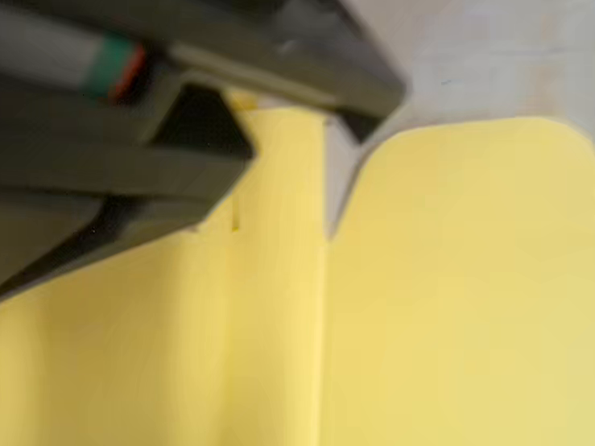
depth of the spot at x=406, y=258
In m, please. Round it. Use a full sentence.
The spot at x=406, y=258 lies at roughly 0.21 m from the camera.
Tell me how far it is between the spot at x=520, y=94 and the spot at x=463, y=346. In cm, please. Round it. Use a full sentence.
The direct distance between the spot at x=520, y=94 and the spot at x=463, y=346 works out to 8 cm.
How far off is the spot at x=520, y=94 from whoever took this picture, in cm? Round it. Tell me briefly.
The spot at x=520, y=94 is at a depth of 21 cm.
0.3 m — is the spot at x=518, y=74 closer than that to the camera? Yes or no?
yes
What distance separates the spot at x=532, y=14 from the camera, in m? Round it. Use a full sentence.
The spot at x=532, y=14 appears at a camera distance of 0.21 m.
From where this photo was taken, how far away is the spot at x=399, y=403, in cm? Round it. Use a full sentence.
The estimated depth of the spot at x=399, y=403 from the camera is 20 cm.
